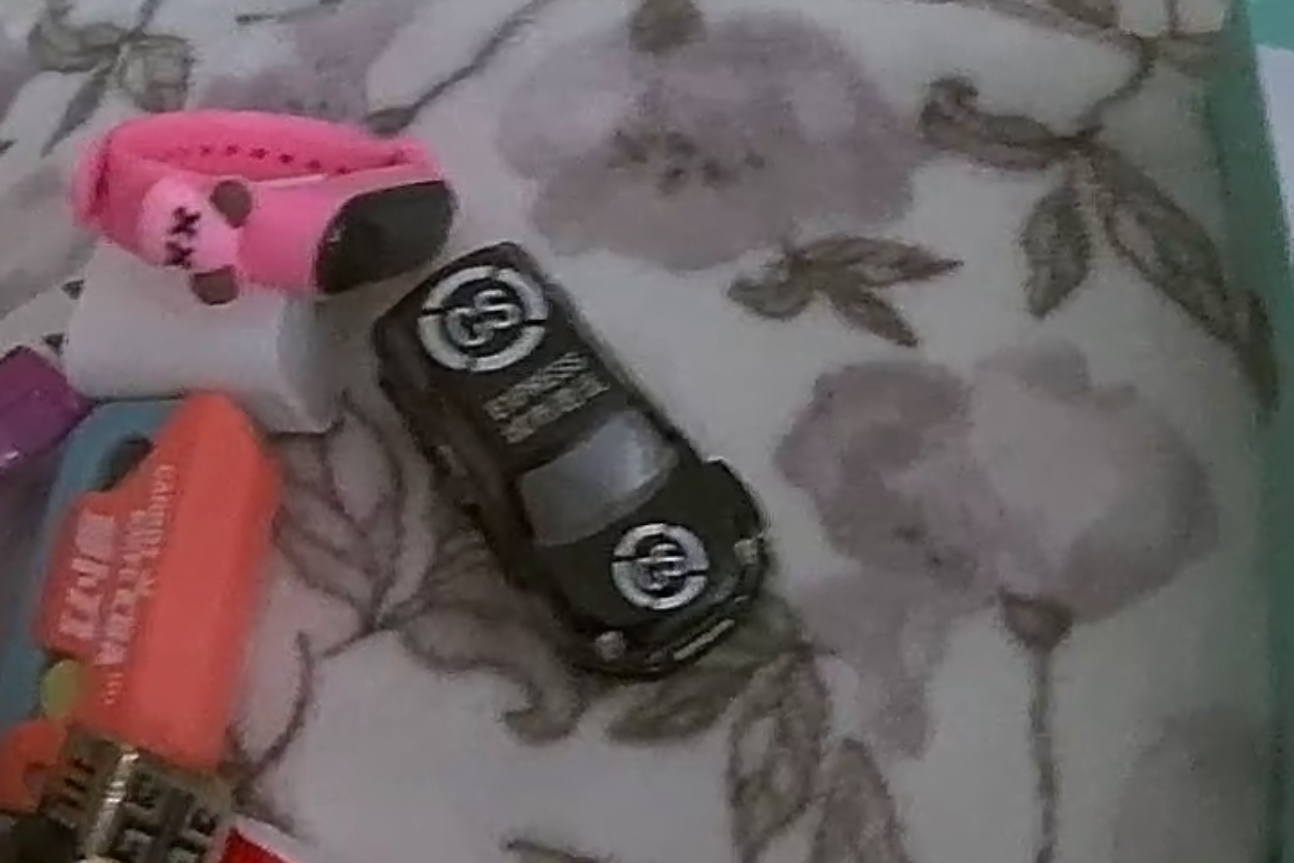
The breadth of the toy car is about 30 millimeters.
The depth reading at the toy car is 147 millimeters.
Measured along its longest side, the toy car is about 66 millimeters.
